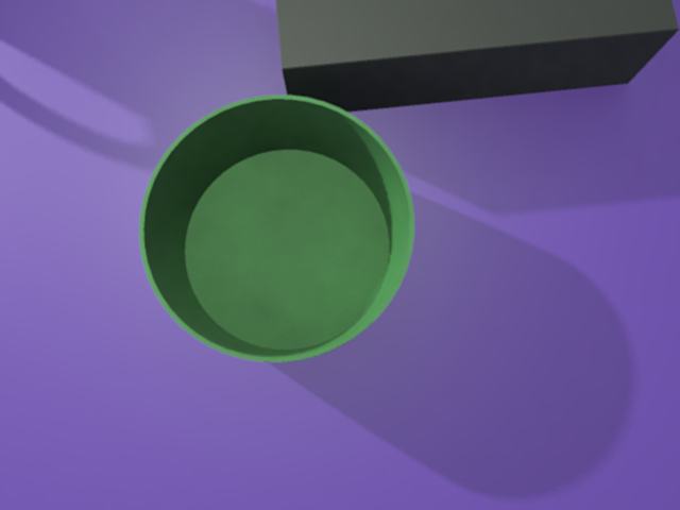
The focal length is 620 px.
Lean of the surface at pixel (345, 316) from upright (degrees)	90
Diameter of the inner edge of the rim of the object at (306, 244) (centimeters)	10.8
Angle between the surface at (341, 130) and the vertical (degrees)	5
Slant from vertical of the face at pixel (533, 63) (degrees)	0
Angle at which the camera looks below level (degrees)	78
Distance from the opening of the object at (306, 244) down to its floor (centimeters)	4.5
